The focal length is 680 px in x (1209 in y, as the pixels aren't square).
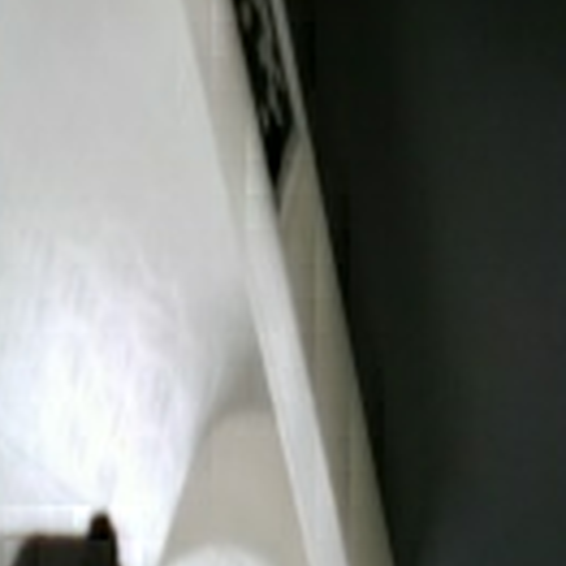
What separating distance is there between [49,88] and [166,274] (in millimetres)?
30

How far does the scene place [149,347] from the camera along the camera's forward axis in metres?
0.151

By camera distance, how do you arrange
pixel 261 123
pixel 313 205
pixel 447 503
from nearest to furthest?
pixel 261 123, pixel 313 205, pixel 447 503

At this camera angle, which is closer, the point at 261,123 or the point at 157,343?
the point at 261,123

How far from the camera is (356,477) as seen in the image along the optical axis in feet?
0.444

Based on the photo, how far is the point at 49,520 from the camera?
0.167m

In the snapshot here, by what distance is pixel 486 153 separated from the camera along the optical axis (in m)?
0.128

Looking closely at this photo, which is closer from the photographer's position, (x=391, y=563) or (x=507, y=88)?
(x=507, y=88)

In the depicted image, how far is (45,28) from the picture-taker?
136 mm

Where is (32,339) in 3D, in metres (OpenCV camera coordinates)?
(-0.053, 0.007, 0.154)

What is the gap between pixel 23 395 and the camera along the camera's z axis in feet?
0.519

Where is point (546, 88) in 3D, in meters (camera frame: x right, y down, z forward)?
(0.049, -0.020, 0.123)

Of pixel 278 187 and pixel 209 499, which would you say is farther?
pixel 209 499

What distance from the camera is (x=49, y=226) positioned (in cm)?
14.7

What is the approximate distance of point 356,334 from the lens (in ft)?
0.470

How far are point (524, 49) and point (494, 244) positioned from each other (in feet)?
0.075

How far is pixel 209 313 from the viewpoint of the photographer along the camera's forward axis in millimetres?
146

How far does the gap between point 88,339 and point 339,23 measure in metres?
0.067

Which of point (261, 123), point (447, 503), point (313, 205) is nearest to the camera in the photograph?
point (261, 123)

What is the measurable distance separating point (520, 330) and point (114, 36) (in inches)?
3.43

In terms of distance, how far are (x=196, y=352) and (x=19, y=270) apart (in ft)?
0.124

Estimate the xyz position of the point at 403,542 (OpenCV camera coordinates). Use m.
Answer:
(0.027, 0.033, 0.155)

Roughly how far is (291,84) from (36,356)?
0.223ft
